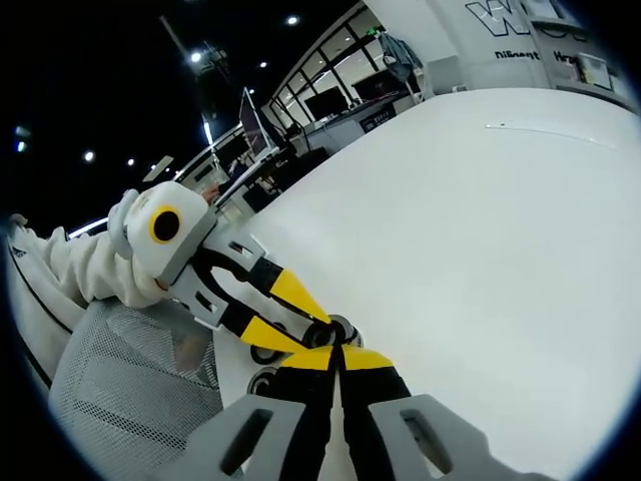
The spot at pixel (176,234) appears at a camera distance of 13.2 centimeters.
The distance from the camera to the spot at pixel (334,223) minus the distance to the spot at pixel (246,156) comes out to -300.4 centimeters.
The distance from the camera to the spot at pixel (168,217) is 12.2 centimeters.
